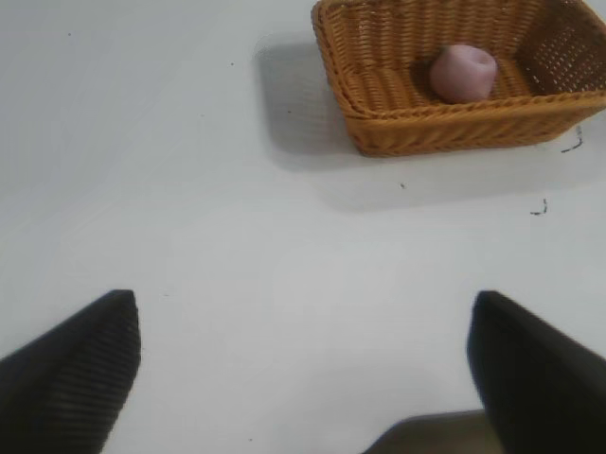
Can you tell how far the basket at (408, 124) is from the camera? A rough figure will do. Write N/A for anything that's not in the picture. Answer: 15 in
